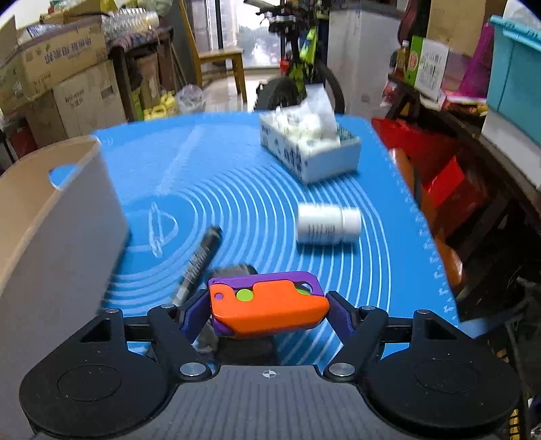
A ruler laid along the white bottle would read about 6 cm.
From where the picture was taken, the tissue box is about 28 cm away.
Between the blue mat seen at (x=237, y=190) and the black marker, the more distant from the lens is the blue mat.
